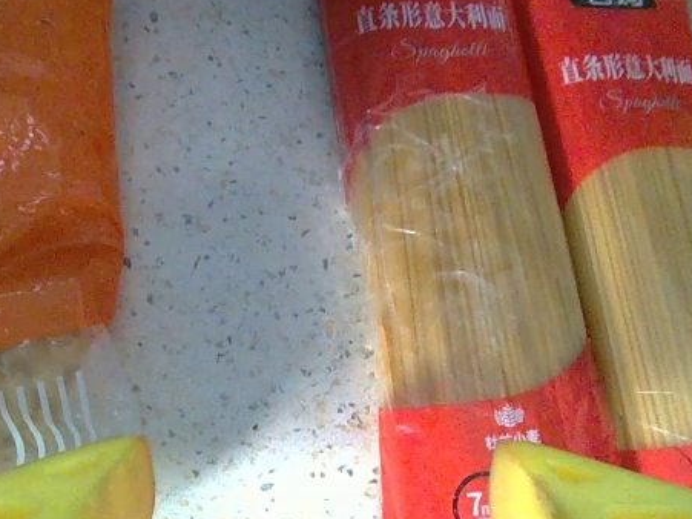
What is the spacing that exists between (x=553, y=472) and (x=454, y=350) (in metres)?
0.123

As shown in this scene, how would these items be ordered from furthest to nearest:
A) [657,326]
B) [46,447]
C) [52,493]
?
1. [657,326]
2. [46,447]
3. [52,493]

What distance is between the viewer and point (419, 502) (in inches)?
7.47

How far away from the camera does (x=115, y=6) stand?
0.238m

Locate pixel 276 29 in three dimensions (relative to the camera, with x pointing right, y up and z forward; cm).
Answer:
(-2.9, 9.8, 25.1)

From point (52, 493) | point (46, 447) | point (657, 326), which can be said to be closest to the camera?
point (52, 493)

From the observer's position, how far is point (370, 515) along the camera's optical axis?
0.680 feet

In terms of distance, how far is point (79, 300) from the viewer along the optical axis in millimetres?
184

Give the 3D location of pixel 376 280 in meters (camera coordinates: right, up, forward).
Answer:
(0.011, -0.007, 0.211)

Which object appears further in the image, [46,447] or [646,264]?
[646,264]

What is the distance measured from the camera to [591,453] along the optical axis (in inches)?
8.05

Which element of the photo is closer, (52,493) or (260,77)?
(52,493)

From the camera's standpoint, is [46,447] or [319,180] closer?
[46,447]

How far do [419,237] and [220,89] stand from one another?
10.1 cm

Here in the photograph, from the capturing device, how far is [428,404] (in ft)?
0.643

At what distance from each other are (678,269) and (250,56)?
187mm

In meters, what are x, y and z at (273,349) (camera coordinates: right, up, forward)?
(-0.026, -0.032, 0.215)

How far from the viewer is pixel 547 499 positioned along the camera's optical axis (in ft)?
0.239

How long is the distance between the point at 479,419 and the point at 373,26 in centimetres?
14.9

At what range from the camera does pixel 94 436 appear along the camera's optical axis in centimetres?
17.9

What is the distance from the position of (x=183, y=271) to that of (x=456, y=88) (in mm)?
123

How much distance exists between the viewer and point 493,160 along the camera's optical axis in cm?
22.3
